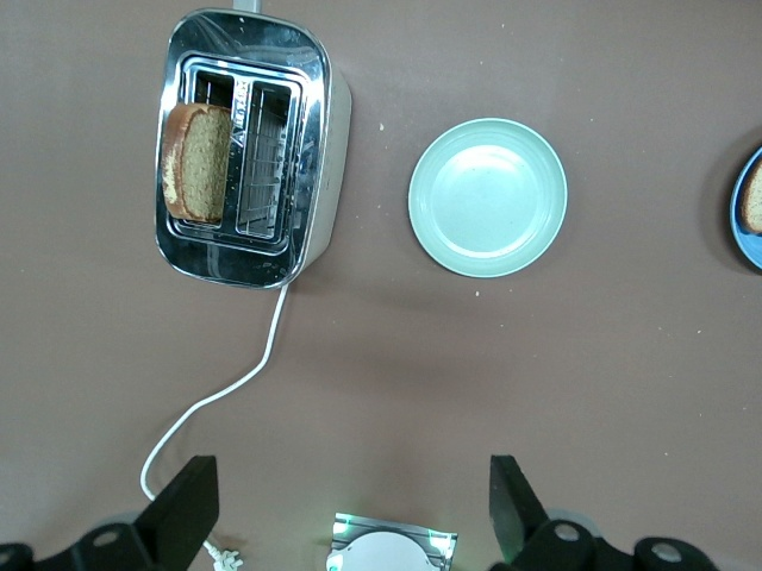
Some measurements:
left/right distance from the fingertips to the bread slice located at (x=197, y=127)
6.0 in to the left
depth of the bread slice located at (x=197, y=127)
around 15.5 in
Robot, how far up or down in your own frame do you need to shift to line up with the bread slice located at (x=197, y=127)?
7.1 in up
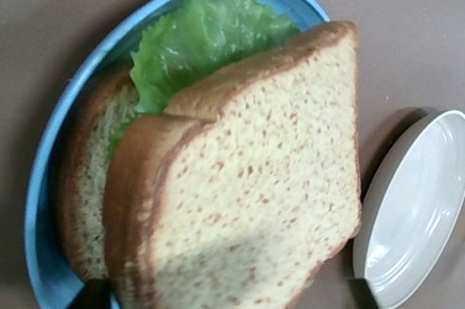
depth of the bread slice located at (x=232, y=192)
around 6.4 in
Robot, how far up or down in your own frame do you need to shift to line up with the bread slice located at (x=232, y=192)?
1.4 in up
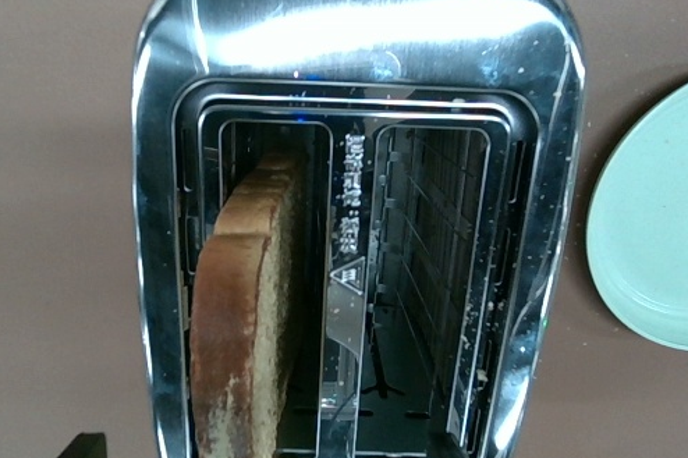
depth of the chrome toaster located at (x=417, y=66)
around 6.5 in
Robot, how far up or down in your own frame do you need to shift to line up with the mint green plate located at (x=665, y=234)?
1.9 in up
